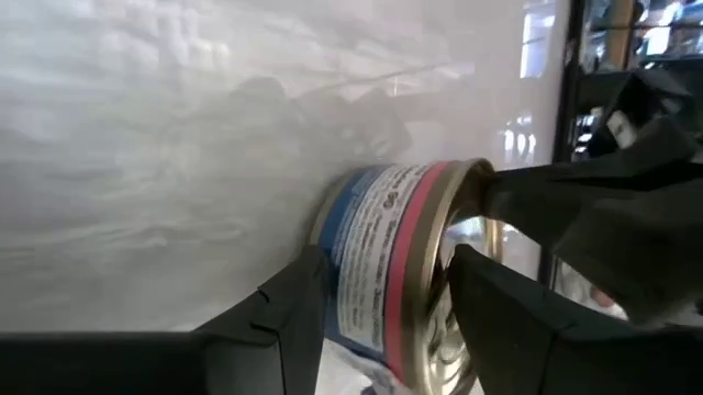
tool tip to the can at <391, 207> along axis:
0.5 cm
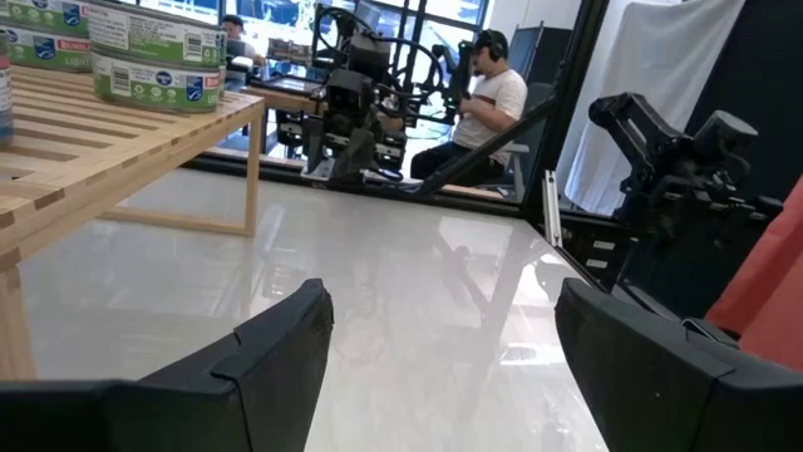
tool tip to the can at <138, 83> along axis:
25.3 cm
